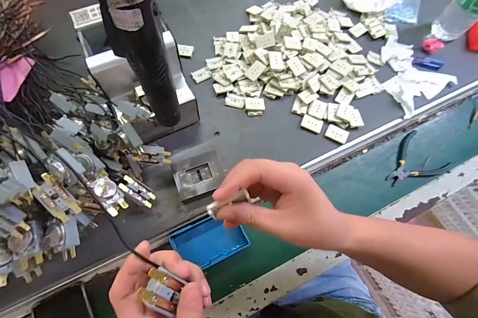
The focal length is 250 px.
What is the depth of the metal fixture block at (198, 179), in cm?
40.9
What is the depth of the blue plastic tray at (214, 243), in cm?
40.6
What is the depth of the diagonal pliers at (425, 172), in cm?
46.6
